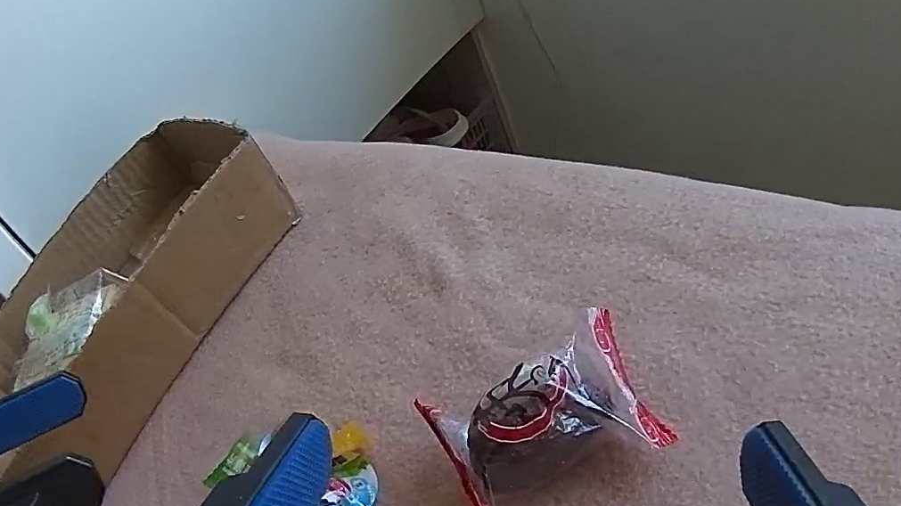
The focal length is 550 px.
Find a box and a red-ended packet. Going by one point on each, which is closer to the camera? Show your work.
Box: at (193, 207), depth ≈ 23.6 cm
Red-ended packet: at (535, 424), depth ≈ 15.7 cm
Comparison: 15.7 < 23.6
Answer: red-ended packet
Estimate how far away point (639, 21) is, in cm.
59.0
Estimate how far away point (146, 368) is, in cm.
22.9
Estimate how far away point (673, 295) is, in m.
0.208
